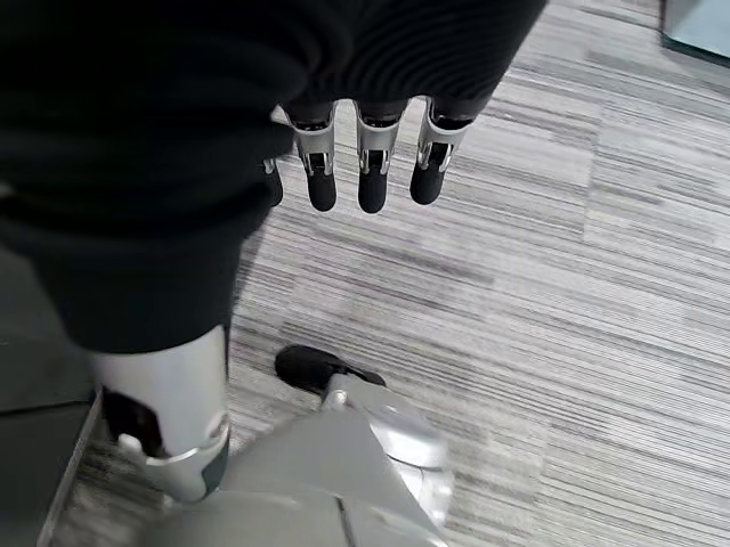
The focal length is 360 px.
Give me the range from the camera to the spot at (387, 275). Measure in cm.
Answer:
Maybe 61.4 cm.
